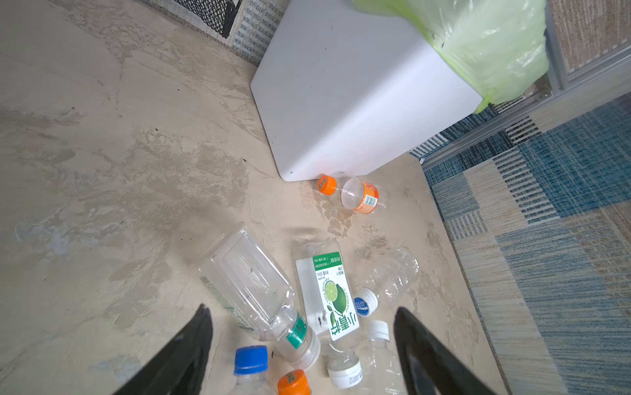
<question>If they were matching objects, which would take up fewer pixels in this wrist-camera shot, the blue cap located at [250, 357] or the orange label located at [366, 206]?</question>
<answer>the orange label</answer>
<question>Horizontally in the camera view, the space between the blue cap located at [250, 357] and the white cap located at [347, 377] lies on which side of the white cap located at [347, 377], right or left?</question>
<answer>left</answer>
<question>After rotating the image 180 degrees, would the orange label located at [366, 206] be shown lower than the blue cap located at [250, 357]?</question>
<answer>yes</answer>
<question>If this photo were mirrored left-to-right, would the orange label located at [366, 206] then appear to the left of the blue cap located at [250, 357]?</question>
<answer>yes</answer>
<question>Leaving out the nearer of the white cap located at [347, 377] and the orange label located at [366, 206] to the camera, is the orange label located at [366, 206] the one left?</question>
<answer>yes</answer>
